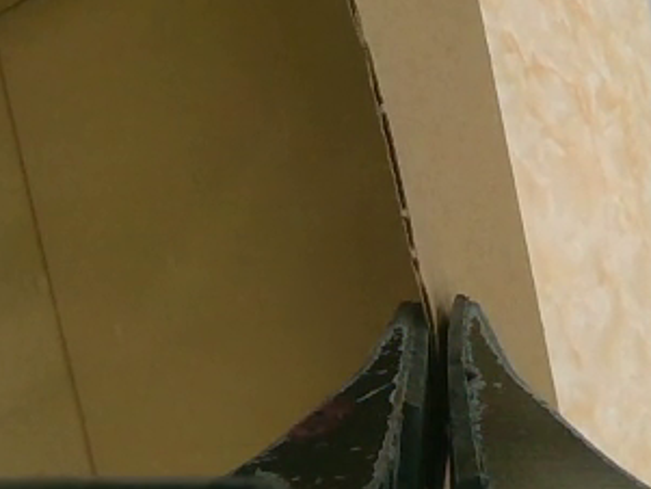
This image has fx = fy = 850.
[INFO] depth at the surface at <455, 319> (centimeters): 13.1
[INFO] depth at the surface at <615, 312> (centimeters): 50.2
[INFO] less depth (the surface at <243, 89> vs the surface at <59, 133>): surface at <243, 89>
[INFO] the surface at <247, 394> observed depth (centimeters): 24.0
